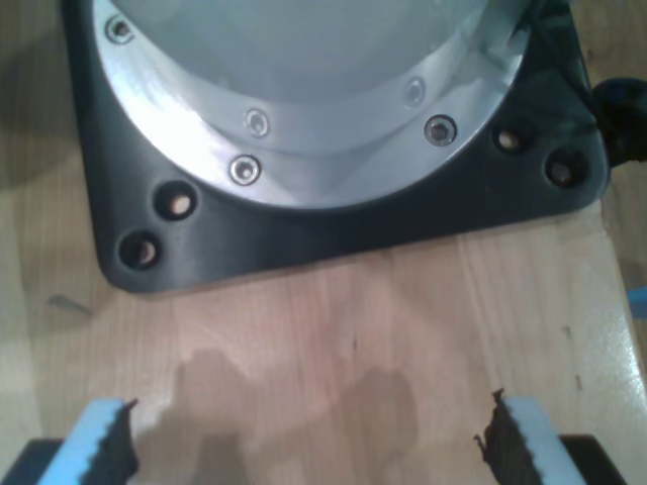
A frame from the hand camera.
Operator: Work out how far the bare wooden tabletop at (334, 334) is from the camera's viewpoint. Report lengths in cm.
Robot: 17.6 cm
Operator: how far away is the black mounting plate at (334, 227) from the camera in this shot
Report lengths in cm.
Robot: 16.5 cm
Operator: Report the point-to-point distance between the black mounting plate at (334, 227) and the bare wooden tabletop at (334, 334). Report lengths in cm.
Robot: 3.2 cm
Operator: Say the depth of pixel (539, 248). Report lengths in cm.
Robot: 17.7 cm
